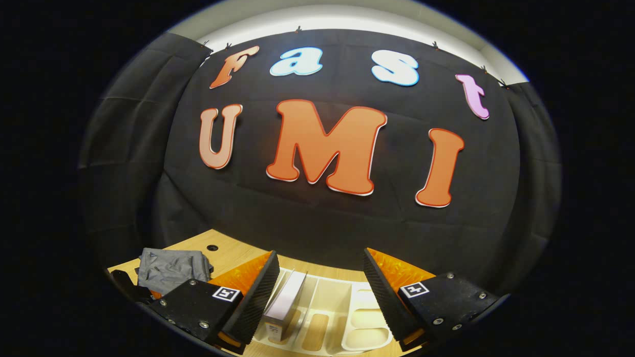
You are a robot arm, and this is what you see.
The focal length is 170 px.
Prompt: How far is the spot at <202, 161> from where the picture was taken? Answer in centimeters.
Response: I'd estimate 65.4 centimeters.

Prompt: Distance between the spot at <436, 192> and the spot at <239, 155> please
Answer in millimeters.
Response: They're about 744 millimeters apart.

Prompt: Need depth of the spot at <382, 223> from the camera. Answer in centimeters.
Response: That's 51.5 centimeters.

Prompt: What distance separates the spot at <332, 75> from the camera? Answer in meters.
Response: Estimated at 0.488 meters.

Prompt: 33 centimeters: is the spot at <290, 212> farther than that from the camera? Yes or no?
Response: Yes

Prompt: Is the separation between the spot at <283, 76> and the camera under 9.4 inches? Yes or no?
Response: No

